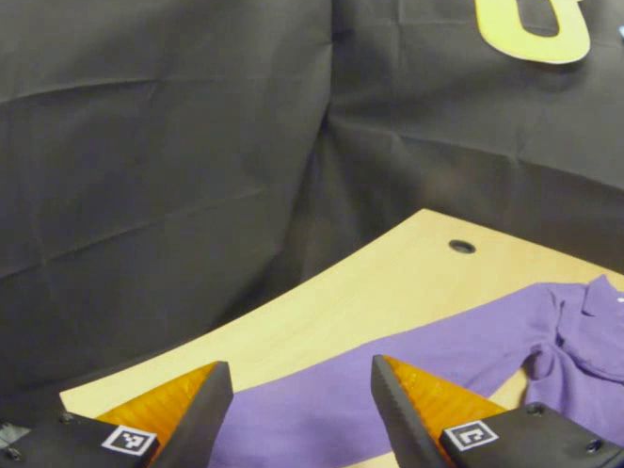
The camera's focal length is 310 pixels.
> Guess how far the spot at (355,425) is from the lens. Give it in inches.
8.2
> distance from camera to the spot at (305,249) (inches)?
43.9
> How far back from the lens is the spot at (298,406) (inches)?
9.1
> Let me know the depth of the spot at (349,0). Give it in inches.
29.2
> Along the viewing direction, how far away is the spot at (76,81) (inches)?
16.5
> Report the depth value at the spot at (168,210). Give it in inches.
27.4
